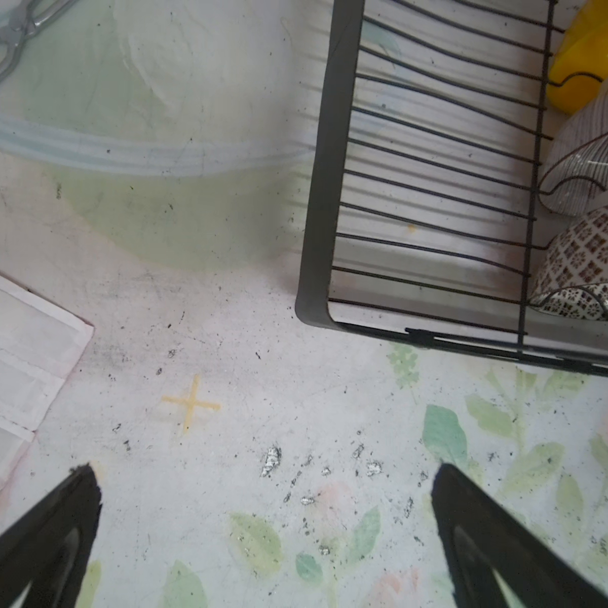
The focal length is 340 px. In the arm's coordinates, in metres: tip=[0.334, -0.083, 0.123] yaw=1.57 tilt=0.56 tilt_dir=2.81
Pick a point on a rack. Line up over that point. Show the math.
Rack: at (429, 226)
Spot straight below the gripper: (228, 397)
Gap right in the picture ≈ 0.137 m
Gap up in the picture ≈ 0.101 m
Picture right, in the arm's axes = (cos(yaw), sin(yaw)) = (cos(1.57), sin(1.57)) = (0.001, 1.000)
Picture up, in the arm's axes = (-sin(yaw), cos(yaw)) = (-1.000, 0.001)
Move = gap right × picture right + gap up × picture up = 0.137 × (0.001, 1.000) + 0.101 × (-1.000, 0.001) = (-0.101, 0.137) m
Goal = tip + move = (0.334, -0.083) + (-0.101, 0.137) = (0.233, 0.054) m
Distance to move = √((-0.101)² + 0.137²) = 0.170 m
Lined up to begin with (within 0.02 m)? 0.170 ≥ 0.02, so no
